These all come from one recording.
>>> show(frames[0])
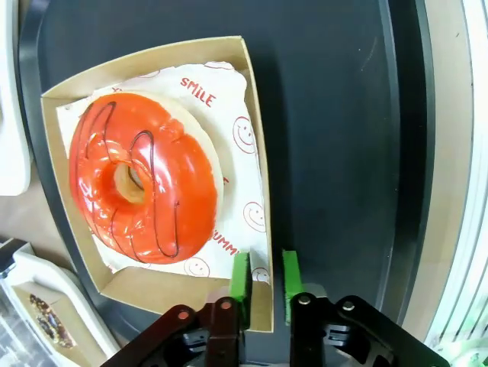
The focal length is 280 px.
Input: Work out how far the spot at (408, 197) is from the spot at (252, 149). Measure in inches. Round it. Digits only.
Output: 3
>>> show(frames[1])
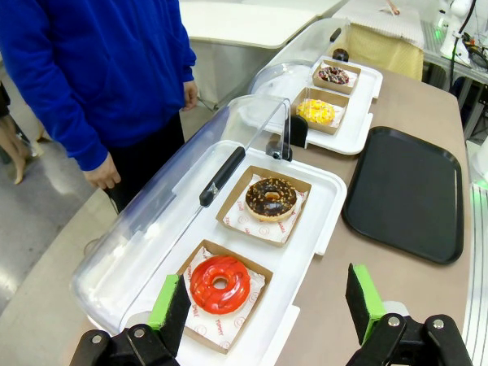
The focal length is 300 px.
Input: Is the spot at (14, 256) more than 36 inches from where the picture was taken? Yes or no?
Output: yes
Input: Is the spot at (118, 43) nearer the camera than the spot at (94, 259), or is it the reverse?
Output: spot at (94, 259)
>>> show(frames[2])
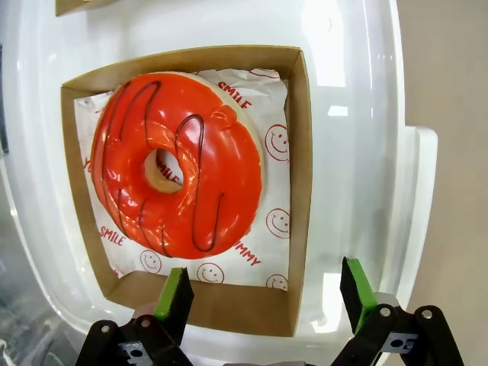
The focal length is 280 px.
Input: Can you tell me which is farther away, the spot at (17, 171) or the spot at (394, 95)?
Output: spot at (17, 171)
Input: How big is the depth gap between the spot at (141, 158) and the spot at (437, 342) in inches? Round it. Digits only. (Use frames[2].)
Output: 2
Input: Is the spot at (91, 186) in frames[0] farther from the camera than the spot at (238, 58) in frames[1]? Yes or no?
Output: no
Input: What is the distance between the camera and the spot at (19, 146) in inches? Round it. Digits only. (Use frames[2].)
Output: 7
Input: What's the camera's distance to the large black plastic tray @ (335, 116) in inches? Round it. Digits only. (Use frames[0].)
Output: 5
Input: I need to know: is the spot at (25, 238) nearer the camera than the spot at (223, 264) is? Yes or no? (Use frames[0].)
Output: no
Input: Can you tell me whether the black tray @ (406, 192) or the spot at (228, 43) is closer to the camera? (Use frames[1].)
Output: black tray @ (406, 192)
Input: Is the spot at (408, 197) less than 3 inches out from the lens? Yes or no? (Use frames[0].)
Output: no
